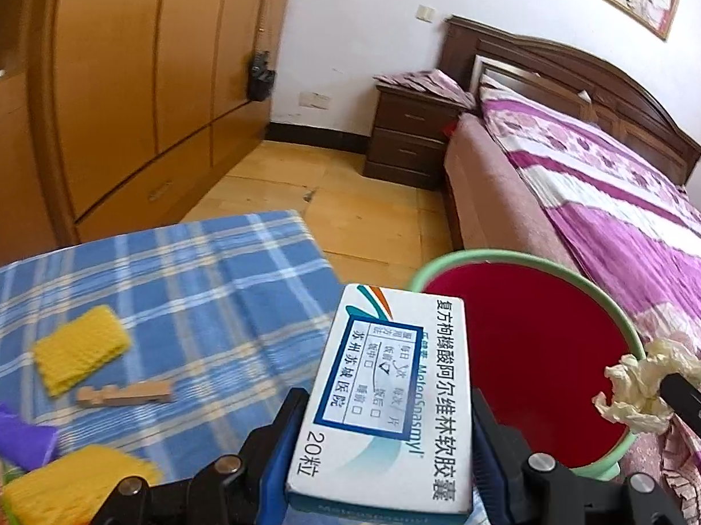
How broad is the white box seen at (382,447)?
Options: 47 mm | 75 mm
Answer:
47 mm
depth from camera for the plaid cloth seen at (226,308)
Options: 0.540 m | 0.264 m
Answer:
0.264 m
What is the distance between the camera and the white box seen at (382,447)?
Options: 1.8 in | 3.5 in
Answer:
3.5 in
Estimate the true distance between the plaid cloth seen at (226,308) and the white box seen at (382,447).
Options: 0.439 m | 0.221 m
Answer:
0.221 m
